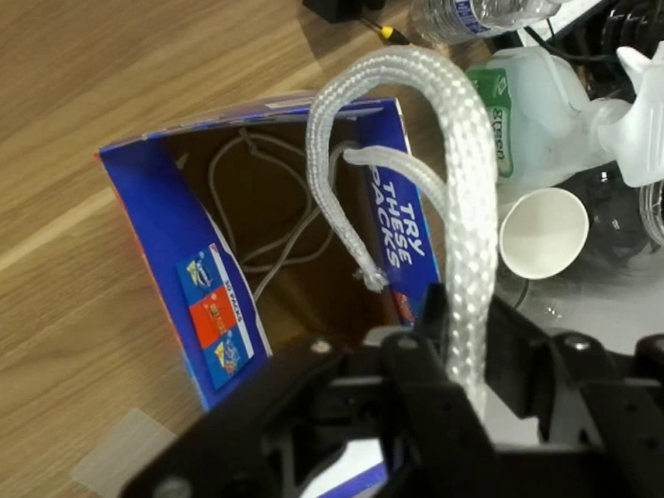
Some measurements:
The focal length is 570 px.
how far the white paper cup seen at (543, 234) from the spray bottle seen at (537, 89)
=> Around 0.152 m.
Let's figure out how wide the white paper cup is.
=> Around 0.080 m.
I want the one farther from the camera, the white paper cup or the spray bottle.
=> The white paper cup.
